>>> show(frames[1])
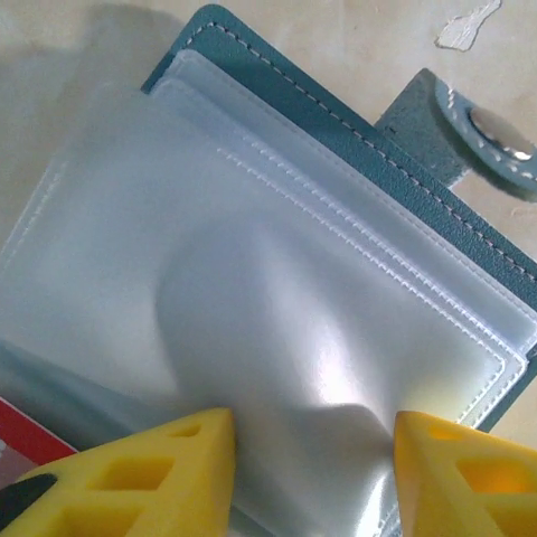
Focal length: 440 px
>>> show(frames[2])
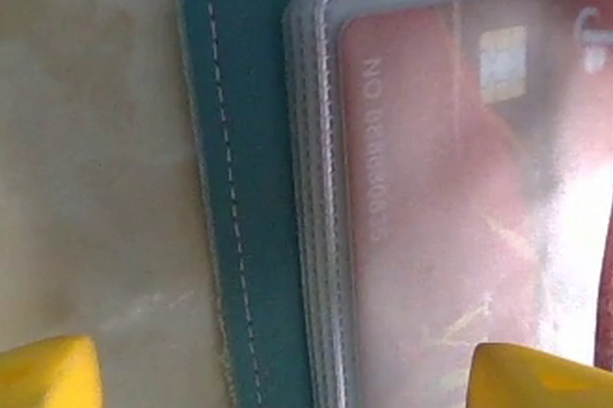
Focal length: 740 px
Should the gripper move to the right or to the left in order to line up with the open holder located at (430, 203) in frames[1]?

right

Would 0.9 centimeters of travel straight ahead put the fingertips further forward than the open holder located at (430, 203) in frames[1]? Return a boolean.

False

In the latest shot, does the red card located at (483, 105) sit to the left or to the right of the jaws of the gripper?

right

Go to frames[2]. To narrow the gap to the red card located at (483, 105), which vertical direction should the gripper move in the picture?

up

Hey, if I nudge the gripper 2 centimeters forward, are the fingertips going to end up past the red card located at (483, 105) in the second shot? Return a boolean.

False

